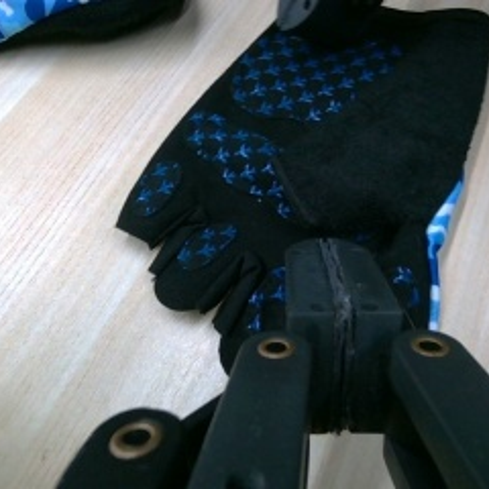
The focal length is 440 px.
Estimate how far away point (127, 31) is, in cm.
17.1
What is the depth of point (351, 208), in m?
0.109
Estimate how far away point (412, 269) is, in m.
0.093
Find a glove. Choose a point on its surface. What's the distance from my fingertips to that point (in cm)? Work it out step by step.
Where the fingertips would meet: at (329, 269), depth ≈ 11.2 cm
Glove: at (314, 149), depth ≈ 12.1 cm
Ahead = object depth - fingertip depth = 12.1 - 11.2 = 0.9 cm
Right of the fingertips ≈ -0.3 cm
Down from the fingertips ≈ -3.2 cm
Total distance = √(ahead² + right² + down²) = √(0.9² + (-0.3)² + (-3.2)²) = 3.3 cm
